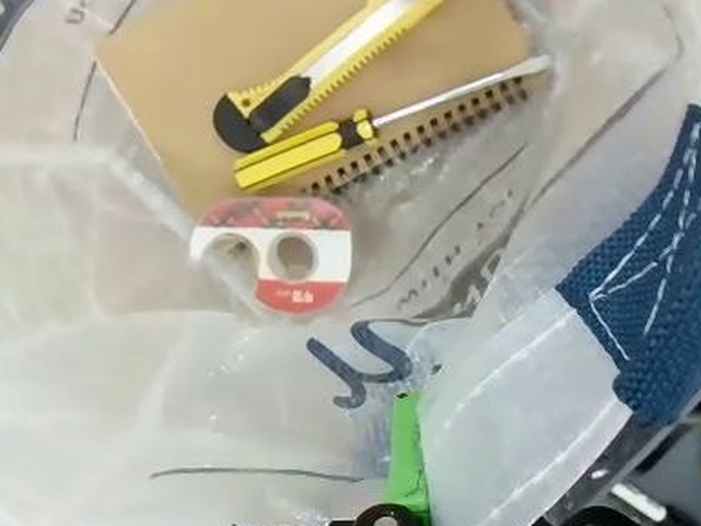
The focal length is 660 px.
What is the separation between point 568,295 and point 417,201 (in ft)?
0.859

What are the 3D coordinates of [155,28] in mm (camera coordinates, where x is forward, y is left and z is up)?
(327, 104, 126)

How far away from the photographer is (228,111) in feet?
1.097

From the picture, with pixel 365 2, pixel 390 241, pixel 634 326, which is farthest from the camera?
pixel 390 241

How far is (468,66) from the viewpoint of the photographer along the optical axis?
12.38 inches

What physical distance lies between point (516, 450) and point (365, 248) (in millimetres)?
279

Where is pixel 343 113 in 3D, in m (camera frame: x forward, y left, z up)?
(0.327, 0.004, 0.075)

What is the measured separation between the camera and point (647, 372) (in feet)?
0.308

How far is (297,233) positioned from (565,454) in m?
0.248

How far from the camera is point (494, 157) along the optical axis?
353 mm

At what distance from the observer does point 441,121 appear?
1.062 feet

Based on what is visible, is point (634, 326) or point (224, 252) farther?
point (224, 252)

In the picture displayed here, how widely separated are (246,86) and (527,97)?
14.7 centimetres

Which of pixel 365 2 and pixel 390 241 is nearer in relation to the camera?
pixel 365 2

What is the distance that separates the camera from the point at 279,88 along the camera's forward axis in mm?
322

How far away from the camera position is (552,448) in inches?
3.88

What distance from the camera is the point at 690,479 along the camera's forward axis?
370 mm

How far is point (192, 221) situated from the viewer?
1.184 feet

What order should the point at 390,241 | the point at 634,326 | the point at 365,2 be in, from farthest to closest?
the point at 390,241
the point at 365,2
the point at 634,326

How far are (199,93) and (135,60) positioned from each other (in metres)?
0.041

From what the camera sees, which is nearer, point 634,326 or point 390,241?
point 634,326

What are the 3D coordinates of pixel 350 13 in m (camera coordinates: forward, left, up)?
(0.316, 0.000, 0.126)

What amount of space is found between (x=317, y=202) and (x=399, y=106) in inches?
2.54
